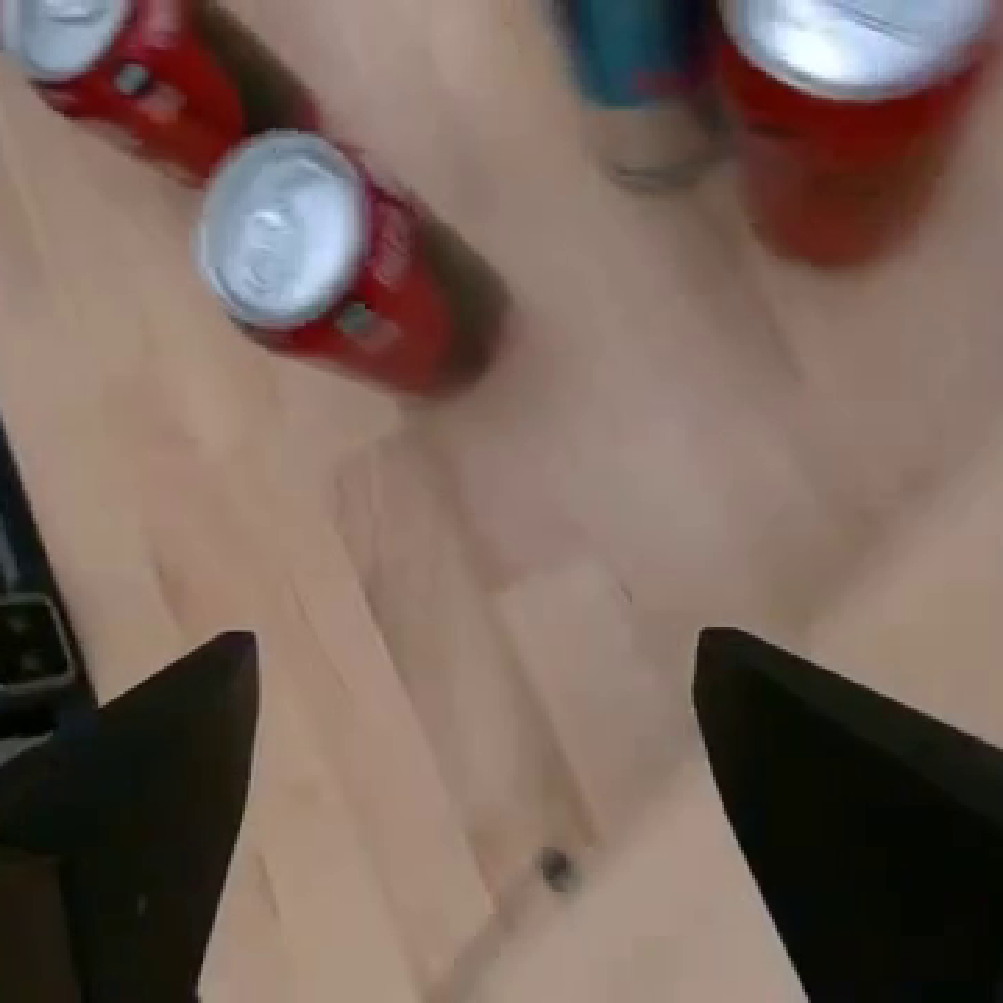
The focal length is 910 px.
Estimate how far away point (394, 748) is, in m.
0.364
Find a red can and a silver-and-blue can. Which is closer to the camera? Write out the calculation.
Red can: at (344, 277), depth ≈ 24.6 cm
Silver-and-blue can: at (642, 123), depth ≈ 28.8 cm
Compare the depths: 24.6 < 28.8
Closer: red can
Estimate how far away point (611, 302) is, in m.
0.338
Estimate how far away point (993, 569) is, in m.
0.162
